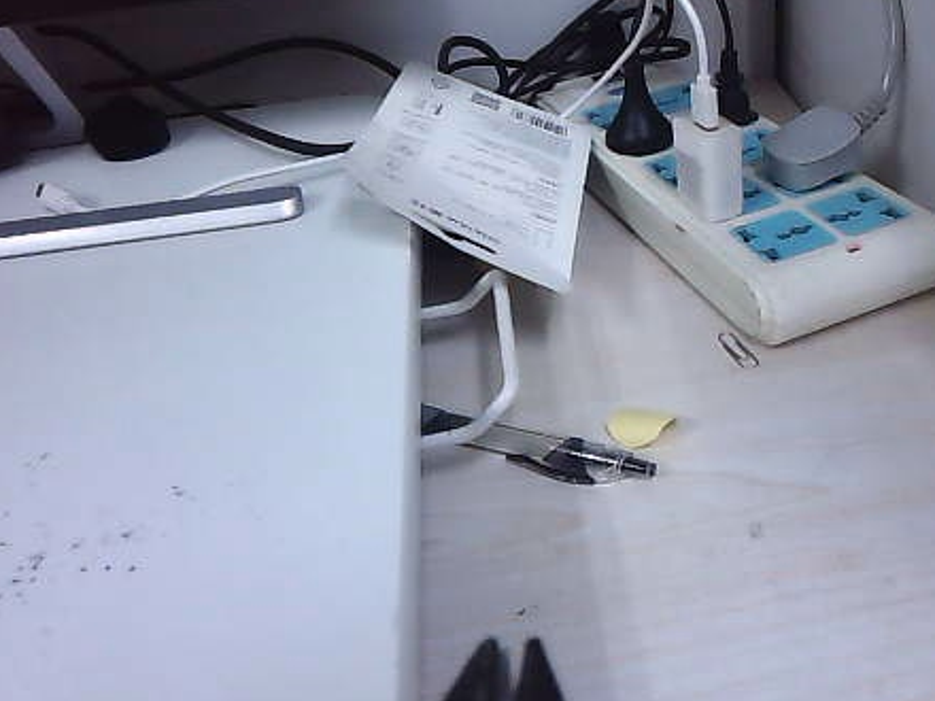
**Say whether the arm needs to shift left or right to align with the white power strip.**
Right, no doubt.

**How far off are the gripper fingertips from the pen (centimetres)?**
The fingertips are 29.1 cm from the pen.

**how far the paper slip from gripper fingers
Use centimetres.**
The fingertips are 35.1 cm from the paper slip.

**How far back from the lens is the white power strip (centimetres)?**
The depth is 45.4 cm.

